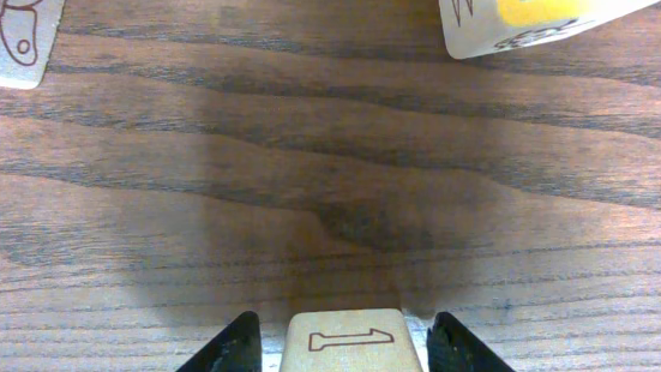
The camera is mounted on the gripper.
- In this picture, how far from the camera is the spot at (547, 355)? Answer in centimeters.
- 10 centimeters.
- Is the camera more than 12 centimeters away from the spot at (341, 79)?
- No.
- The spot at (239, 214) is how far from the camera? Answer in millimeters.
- 97 millimeters.
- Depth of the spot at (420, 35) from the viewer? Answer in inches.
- 4 inches.
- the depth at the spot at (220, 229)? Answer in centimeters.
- 10 centimeters.
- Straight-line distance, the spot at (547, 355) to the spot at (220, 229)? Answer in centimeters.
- 9 centimeters.
